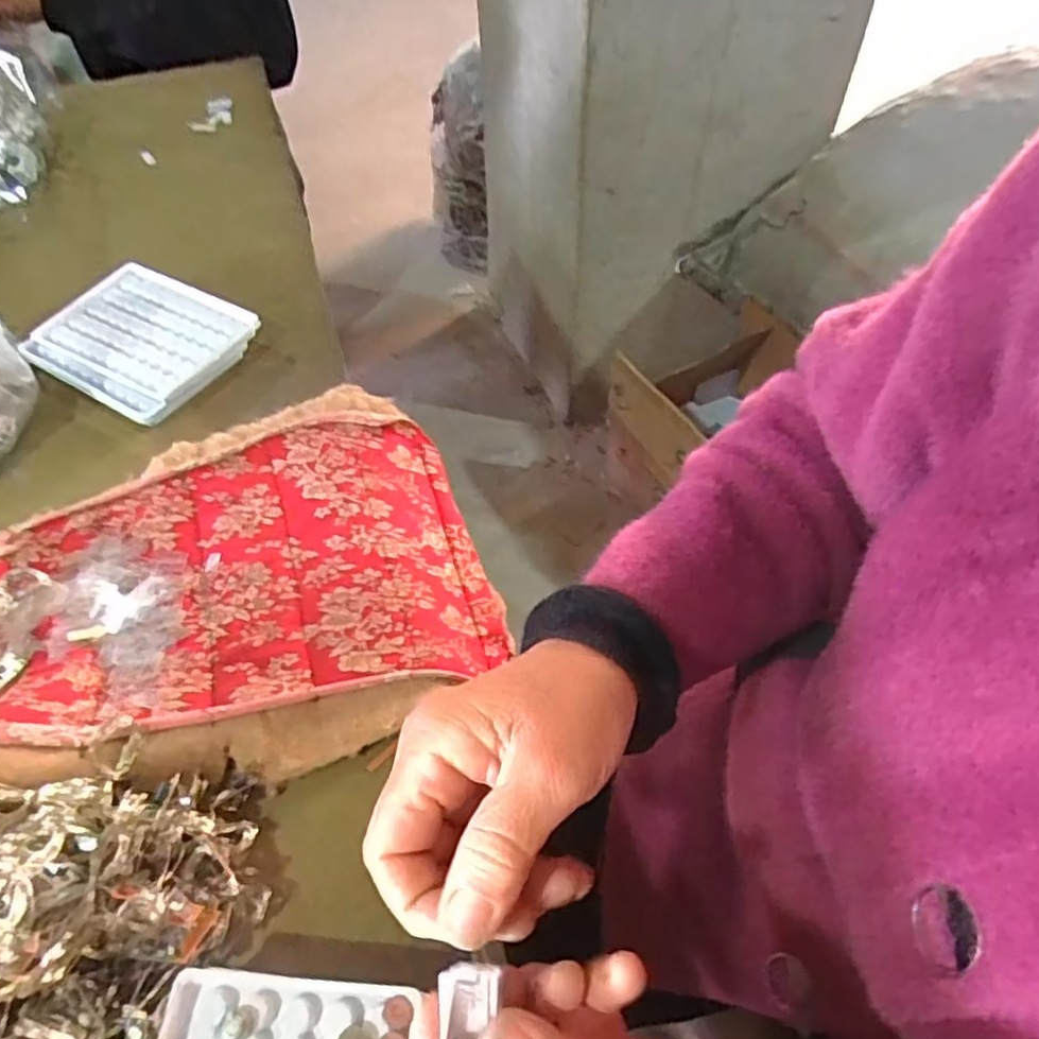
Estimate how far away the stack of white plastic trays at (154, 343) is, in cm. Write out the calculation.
Endpoints: (19, 349), (260, 323)
Real size ≈ 17.0 cm
Apparent size = √((260 - 19)² + (349 - 323)²) = 242 px
Focal length ≈ 710 px
Depth = focal length · real size / apparent size = 710 · 17.0 / 242 = 49.9 cm
